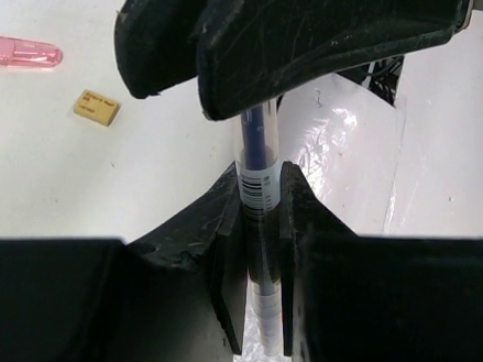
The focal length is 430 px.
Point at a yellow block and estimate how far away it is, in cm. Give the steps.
Location: (96, 108)
Edge pixels: (78, 100), (114, 115)
Apparent size = √((114 − 78)² + (115 − 100)²) = 39 px
True size ≈ 3.5 cm
Depth = focal length × true size ÷ apparent size = 430 × 3.5 ÷ 39 = 38.6 cm
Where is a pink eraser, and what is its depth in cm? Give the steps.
Location: (7, 51)
Edge pixels: (5, 66), (7, 37)
Apparent size = √((7 − 5)² + (66 − 37)²) = 29 px
True size ≈ 2.6 cm
Depth = focal length × true size ÷ apparent size = 430 × 2.6 ÷ 29 = 38.6 cm
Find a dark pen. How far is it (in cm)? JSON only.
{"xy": [259, 151], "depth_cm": 9.6}
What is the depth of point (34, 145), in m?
0.371
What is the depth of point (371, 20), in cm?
10.4
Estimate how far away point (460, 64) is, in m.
0.579
